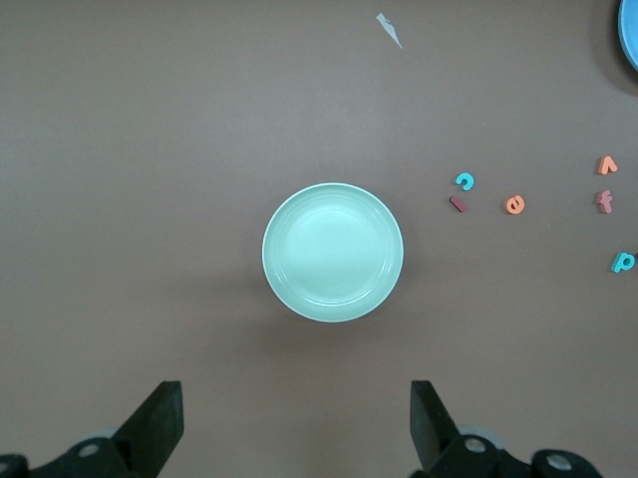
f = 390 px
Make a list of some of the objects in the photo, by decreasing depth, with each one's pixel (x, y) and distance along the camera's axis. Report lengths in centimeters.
- mint green plate: [332, 252]; 55.9 cm
- orange plastic letter: [515, 204]; 55.6 cm
- orange plastic letter: [607, 164]; 54.9 cm
- blue plastic letter: [468, 178]; 54.8 cm

